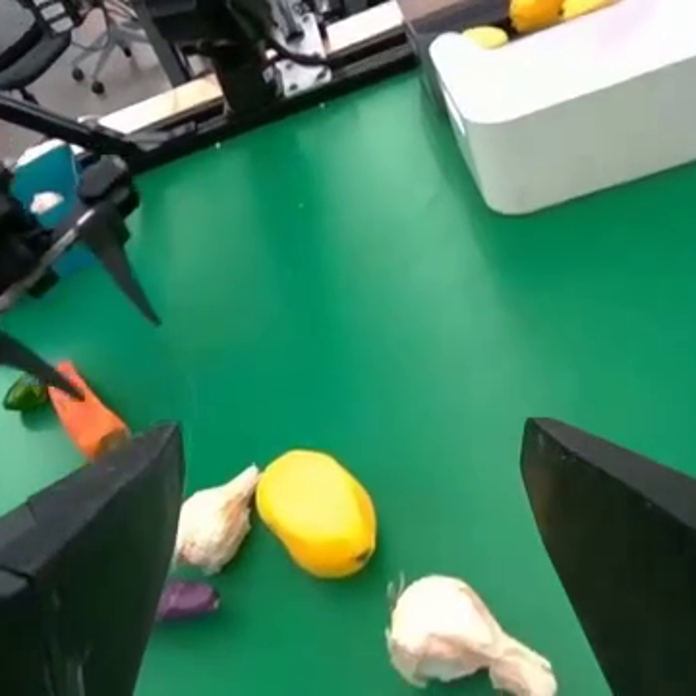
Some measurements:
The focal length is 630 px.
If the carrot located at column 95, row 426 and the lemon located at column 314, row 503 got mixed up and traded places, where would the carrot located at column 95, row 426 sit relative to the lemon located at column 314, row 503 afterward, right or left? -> right
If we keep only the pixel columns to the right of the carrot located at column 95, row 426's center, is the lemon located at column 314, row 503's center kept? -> yes
